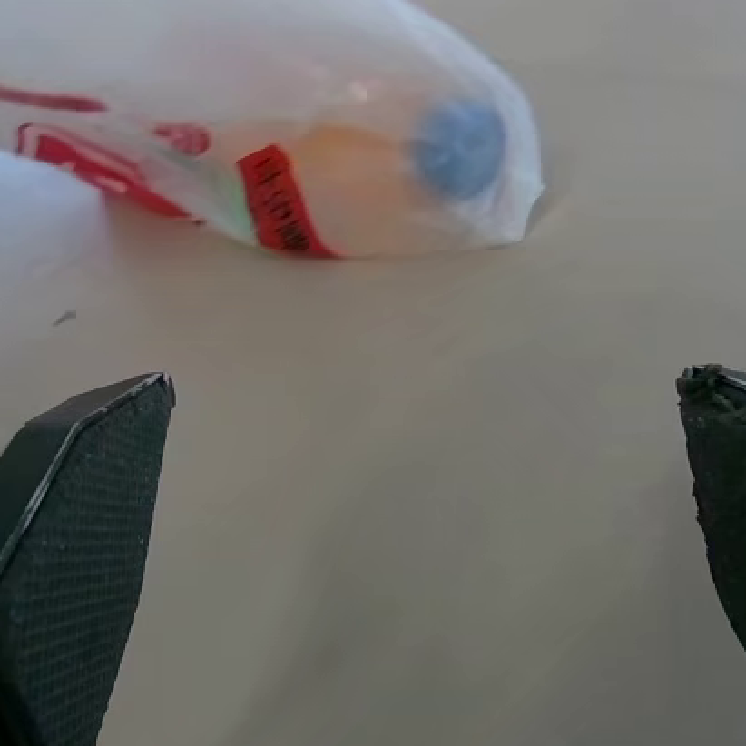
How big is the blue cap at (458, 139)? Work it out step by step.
True size ≈ 3.0 cm
Edge pixels: (458, 98), (458, 202)
Apparent size = 202 − 98 = 104 px
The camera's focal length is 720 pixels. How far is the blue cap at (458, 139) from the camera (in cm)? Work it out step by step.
Distance = focal length × true size ÷ apparent size = 720 × 3.0 ÷ 104 = 20.8 cm
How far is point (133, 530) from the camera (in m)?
0.086
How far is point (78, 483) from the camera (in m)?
0.072
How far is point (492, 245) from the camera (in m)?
0.219
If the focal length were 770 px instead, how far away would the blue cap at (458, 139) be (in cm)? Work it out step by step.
Distance = focal length × true size ÷ apparent size = 770 × 3.0 ÷ 104 = 22.2 cm
